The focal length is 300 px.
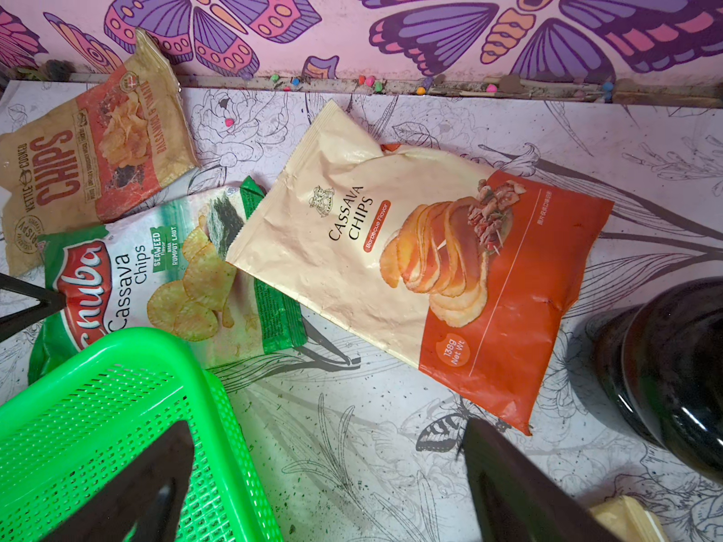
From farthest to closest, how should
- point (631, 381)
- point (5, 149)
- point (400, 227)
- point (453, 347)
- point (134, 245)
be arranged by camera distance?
point (5, 149) → point (134, 245) → point (400, 227) → point (453, 347) → point (631, 381)

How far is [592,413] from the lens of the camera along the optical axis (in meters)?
0.261

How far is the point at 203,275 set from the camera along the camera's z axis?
311mm

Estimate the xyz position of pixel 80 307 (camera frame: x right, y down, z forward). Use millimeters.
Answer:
(-288, 35, 282)

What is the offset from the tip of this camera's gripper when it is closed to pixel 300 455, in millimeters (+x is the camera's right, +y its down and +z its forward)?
(-47, 106, 179)

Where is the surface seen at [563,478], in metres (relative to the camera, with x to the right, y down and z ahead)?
(0.153, 0.149, 0.255)

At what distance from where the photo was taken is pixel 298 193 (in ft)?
1.030

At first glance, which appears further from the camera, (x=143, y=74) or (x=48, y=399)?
(x=143, y=74)

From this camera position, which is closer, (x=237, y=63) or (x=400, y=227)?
(x=400, y=227)

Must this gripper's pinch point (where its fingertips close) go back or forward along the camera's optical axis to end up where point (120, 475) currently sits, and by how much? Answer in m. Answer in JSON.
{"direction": "back", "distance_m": 0.029}

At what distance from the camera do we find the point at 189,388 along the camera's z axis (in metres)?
0.201

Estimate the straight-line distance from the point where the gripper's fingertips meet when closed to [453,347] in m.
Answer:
0.189

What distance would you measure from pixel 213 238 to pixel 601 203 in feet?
1.203

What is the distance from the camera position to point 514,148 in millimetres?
317

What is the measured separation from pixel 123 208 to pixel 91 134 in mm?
127

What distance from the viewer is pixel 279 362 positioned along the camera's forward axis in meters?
0.295

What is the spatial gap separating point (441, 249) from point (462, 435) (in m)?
0.147

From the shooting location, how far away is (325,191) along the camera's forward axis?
0.304 meters

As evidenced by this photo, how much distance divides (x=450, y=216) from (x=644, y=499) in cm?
24.0

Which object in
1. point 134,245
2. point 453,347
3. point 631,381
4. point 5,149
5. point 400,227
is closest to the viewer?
point 631,381

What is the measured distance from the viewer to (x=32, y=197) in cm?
34.9

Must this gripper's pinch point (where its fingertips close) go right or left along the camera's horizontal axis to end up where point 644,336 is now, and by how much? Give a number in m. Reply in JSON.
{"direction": "right", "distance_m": 0.169}

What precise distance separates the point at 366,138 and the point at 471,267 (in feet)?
0.525

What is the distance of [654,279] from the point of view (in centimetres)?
28.0

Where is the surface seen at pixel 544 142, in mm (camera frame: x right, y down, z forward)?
(176, -116, 315)

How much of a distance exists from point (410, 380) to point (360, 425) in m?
0.058

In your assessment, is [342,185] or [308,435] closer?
[308,435]
